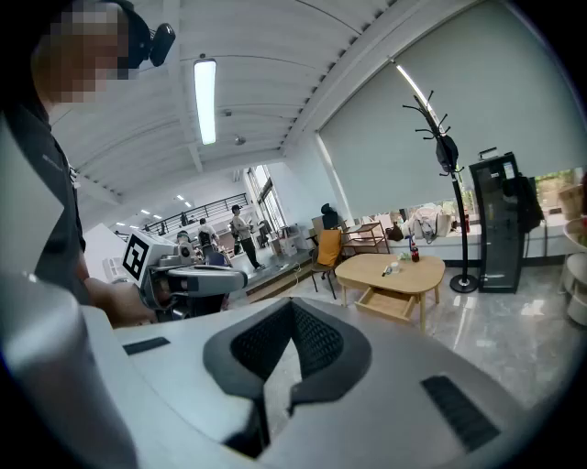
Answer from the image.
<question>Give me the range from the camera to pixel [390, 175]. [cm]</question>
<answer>160.2 centimeters or so.</answer>
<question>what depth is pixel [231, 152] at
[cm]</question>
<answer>Roughly 255.1 centimeters from the viewpoint.</answer>
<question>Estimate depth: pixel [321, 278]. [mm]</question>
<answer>That's 2300 millimeters.</answer>
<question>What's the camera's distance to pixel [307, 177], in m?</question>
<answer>About 2.846 meters.</answer>
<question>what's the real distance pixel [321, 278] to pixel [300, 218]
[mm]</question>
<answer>About 1854 millimeters apart.</answer>
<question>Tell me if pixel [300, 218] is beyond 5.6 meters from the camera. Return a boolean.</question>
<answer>false</answer>
